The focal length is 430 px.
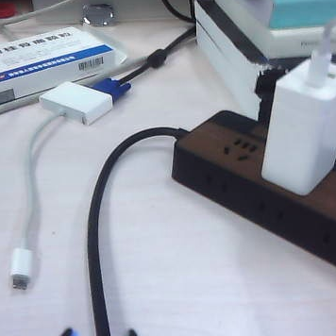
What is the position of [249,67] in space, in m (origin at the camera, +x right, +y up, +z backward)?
(0.074, 0.091, -0.392)

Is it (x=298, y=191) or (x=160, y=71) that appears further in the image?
(x=160, y=71)

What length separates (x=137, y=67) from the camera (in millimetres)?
500

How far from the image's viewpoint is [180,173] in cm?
32.3

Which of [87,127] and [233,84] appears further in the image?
[233,84]

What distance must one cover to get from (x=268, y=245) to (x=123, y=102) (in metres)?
0.219

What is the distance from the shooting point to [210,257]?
273 millimetres

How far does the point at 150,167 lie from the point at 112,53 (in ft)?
0.639

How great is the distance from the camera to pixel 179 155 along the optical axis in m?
0.317

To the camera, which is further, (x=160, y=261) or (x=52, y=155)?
(x=52, y=155)

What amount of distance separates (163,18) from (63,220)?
41.9 cm

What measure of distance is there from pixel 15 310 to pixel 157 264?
8.7 centimetres

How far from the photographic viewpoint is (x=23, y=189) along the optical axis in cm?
32.1

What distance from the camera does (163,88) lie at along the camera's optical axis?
0.457m

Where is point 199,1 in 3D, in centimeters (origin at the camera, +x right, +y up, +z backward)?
(3.9, 20.6, -53.2)

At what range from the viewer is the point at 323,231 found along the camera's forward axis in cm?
26.6

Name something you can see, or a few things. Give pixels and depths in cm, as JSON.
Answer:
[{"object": "boxy white charger", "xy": [309, 128], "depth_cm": 24.8}]

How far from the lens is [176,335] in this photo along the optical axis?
0.757 ft
